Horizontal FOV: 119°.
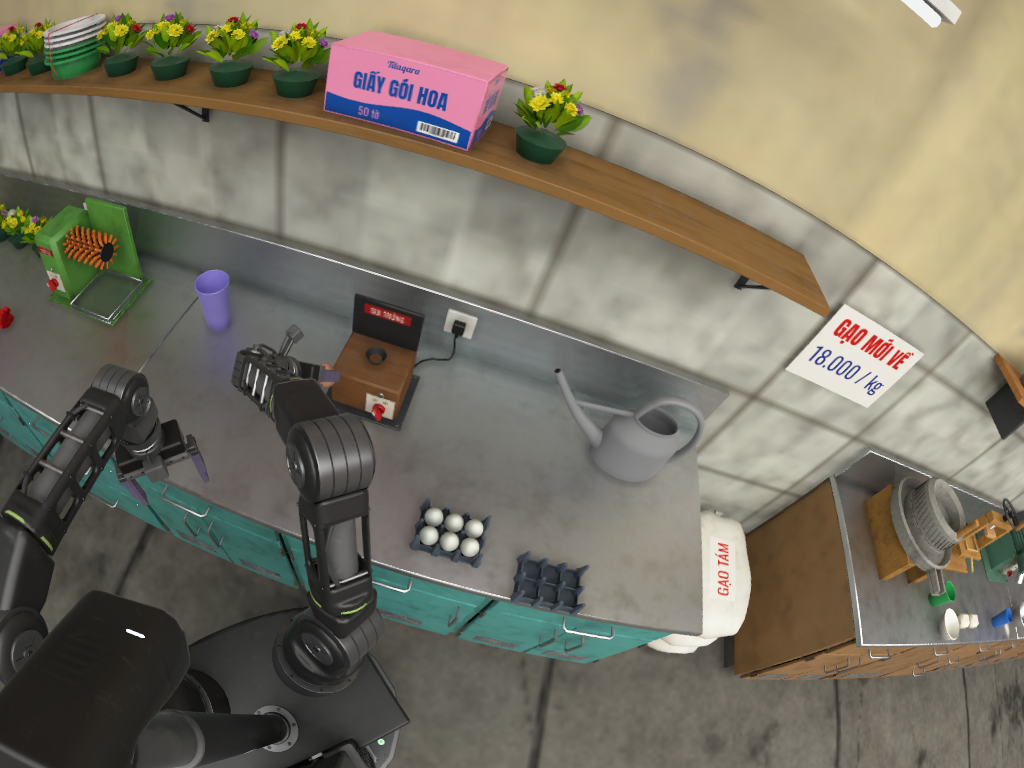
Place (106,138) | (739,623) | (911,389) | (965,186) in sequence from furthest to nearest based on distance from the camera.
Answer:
(739,623) → (911,389) → (106,138) → (965,186)

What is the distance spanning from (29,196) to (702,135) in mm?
2324

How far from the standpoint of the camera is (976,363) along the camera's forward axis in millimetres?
1110

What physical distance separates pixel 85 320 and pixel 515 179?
4.457ft

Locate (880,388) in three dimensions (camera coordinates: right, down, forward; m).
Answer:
(1.181, 0.014, 1.271)

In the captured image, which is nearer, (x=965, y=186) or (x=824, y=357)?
(x=965, y=186)

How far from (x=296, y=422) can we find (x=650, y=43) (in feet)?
2.975

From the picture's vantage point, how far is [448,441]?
4.131 ft

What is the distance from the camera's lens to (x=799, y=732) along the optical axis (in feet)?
5.483

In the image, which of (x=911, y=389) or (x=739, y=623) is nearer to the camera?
(x=911, y=389)

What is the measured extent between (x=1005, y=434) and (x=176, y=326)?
2.721m

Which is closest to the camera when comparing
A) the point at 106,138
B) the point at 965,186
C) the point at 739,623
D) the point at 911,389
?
the point at 965,186

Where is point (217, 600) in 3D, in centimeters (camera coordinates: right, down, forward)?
(-108.1, 79.5, 146.1)

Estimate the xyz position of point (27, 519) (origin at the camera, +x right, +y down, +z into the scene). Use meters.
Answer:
(-0.480, 0.134, 0.305)

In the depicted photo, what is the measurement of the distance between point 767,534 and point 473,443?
4.878ft

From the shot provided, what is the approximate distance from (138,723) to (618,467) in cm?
124.5

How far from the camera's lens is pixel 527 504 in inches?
47.66

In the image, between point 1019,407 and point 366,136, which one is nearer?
point 366,136

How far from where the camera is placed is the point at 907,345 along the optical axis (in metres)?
1.129

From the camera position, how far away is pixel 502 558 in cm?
110.2

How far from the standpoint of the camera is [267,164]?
42.55 inches

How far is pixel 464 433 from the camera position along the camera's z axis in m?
1.289

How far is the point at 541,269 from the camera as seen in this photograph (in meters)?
1.220
